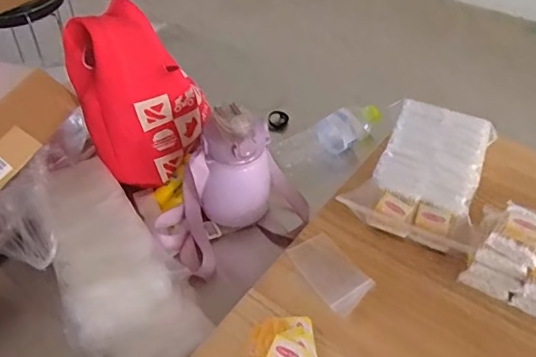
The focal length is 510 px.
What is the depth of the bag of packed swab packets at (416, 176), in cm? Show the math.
Edges: (336, 197), (471, 235)
Real size ≈ 20.0 cm
Size in the image = √((471 − 336)² + (235 − 197)²) = 140 px
Distance = focal length × real size ÷ size in the image = 510 × 20.0 ÷ 140 = 72.9 cm
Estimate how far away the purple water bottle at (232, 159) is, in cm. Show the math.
Edges: (238, 107), (235, 230)
Real size ≈ 17.7 cm
Size in the image = √((238 − 235)² + (230 − 107)²) = 123 px
Distance = focal length × real size ÷ size in the image = 510 × 17.7 ÷ 123 = 73.4 cm
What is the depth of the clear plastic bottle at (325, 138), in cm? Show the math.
Edges: (279, 167), (380, 113)
Real size ≈ 18.9 cm
Size in the image = √((380 − 279)² + (167 − 113)²) = 115 px
Distance = focal length × real size ÷ size in the image = 510 × 18.9 ÷ 115 = 83.8 cm
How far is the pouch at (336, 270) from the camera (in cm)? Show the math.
Edges: (296, 244), (358, 304)
Real size ≈ 10.9 cm
Size in the image = √((358 − 296)² + (304 − 244)²) = 86 px
Distance = focal length × real size ÷ size in the image = 510 × 10.9 ÷ 86 = 64.6 cm
